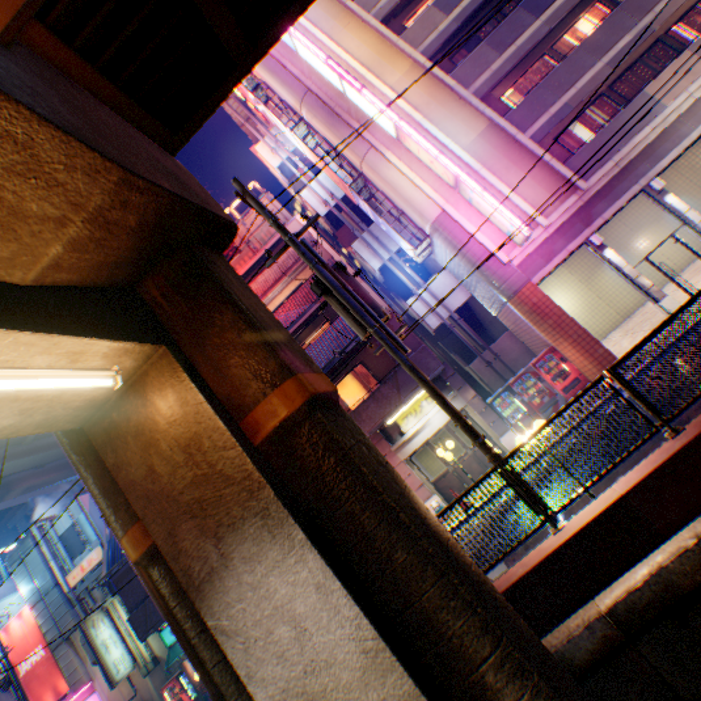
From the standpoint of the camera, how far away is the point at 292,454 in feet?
16.3

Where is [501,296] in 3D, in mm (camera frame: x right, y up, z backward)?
(6179, 2281, -17472)

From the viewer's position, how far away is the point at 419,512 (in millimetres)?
5364

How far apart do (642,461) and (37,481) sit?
5175 centimetres

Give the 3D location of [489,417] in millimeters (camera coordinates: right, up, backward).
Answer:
(5398, -2546, -16886)

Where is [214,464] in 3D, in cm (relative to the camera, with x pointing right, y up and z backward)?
(-155, -127, -478)

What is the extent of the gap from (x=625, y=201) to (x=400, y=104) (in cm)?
993

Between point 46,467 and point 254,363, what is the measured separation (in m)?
50.5

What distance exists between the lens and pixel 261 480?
15.2 ft

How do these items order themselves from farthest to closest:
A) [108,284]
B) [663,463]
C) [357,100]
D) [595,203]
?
1. [357,100]
2. [595,203]
3. [663,463]
4. [108,284]

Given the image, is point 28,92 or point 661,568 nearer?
point 28,92

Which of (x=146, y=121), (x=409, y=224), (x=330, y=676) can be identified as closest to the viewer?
(x=330, y=676)

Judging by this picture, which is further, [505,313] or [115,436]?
[505,313]

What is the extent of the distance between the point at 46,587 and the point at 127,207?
27872 mm

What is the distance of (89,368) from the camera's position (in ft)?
14.1

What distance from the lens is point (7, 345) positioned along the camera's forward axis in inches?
130

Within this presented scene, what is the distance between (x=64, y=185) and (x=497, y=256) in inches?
628

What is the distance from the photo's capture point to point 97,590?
22851 mm

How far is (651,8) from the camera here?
16.0m

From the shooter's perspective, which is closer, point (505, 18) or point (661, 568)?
point (661, 568)

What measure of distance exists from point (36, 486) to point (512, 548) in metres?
50.8

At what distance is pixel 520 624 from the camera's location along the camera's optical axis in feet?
17.4

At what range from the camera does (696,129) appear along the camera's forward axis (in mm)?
15683
